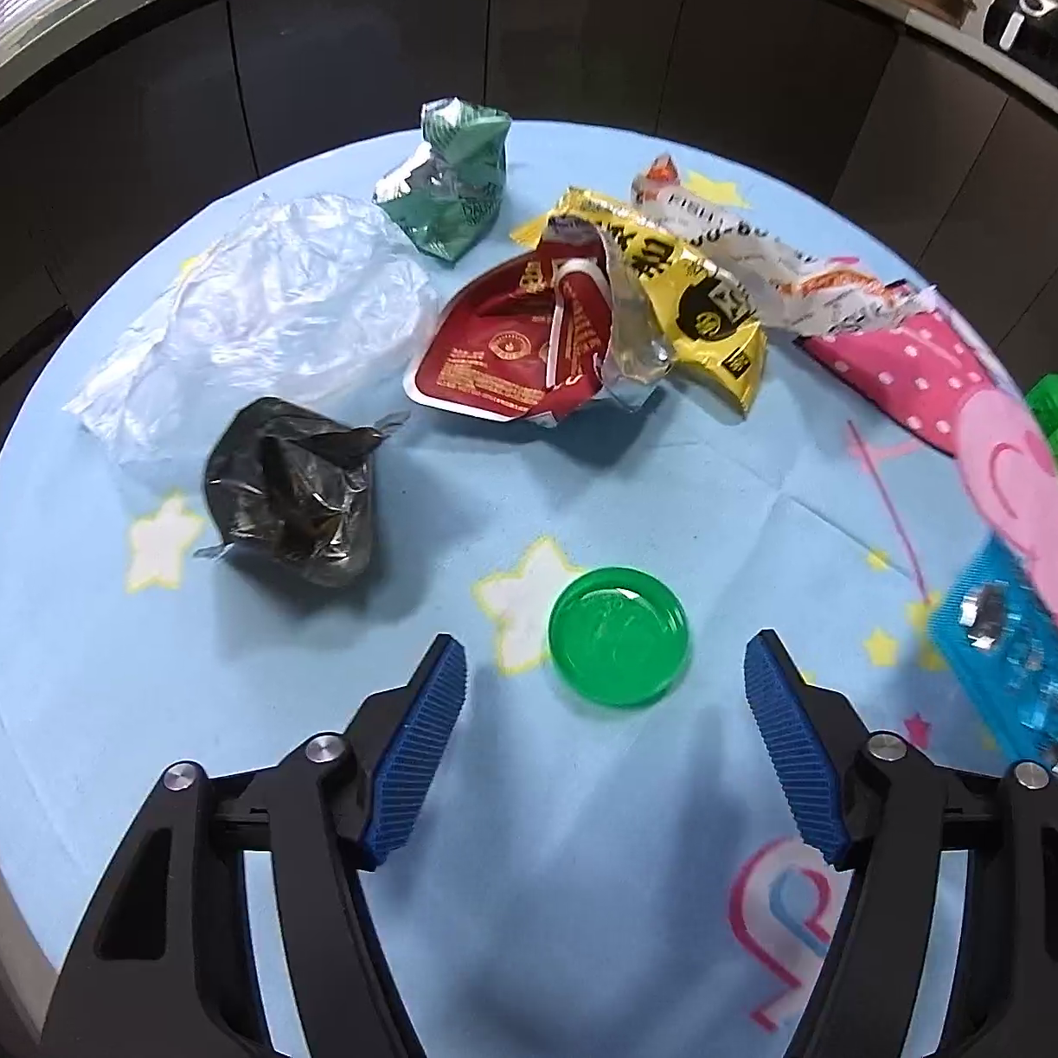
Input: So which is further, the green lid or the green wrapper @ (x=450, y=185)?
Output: That's the green wrapper.
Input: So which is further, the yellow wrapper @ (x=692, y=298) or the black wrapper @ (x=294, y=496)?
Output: That's the yellow wrapper.
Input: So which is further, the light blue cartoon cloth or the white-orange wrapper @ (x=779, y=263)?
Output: That's the white-orange wrapper.
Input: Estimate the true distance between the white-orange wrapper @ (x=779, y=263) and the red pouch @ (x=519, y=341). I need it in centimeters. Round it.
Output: ~10 centimetres
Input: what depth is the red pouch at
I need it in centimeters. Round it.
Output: Estimated at 18 centimetres.
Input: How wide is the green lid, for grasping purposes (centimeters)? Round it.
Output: Around 4 centimetres across.
